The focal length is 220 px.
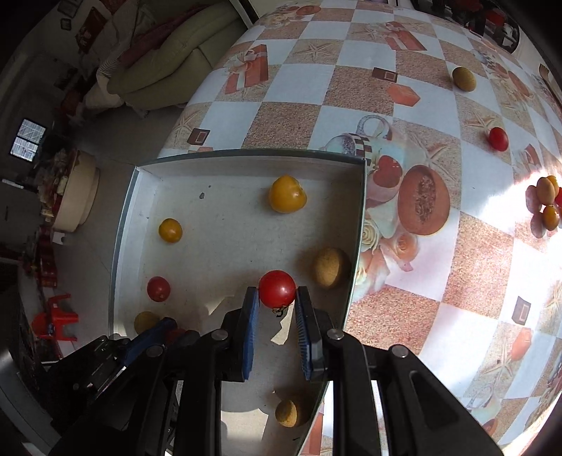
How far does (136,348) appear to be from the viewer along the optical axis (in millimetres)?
126

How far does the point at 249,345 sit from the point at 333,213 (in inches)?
4.02

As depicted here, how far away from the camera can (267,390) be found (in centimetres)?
13.7

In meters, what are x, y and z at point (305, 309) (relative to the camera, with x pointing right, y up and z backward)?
(0.014, -0.032, -0.096)

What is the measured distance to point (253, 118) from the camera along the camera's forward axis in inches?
7.35

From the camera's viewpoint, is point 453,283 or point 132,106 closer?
point 453,283

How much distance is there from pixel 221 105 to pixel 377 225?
0.201 m

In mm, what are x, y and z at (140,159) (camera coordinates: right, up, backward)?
(-927, 548, -1200)

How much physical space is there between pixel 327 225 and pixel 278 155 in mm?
57

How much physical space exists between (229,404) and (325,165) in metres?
0.202

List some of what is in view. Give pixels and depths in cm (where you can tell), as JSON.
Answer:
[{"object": "red plastic stool", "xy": [56, 321]}, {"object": "tabletop", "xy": [438, 315], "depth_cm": 10.9}]

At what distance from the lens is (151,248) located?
0.646ft

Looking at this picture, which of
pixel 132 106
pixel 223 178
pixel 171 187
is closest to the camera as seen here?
pixel 223 178

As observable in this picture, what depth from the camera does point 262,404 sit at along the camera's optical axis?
135 millimetres

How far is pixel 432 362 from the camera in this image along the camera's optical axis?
0.103 m

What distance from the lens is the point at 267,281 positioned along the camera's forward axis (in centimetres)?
11.9

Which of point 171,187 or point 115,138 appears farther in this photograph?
point 115,138

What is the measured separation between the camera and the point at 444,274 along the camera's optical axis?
11.2 centimetres
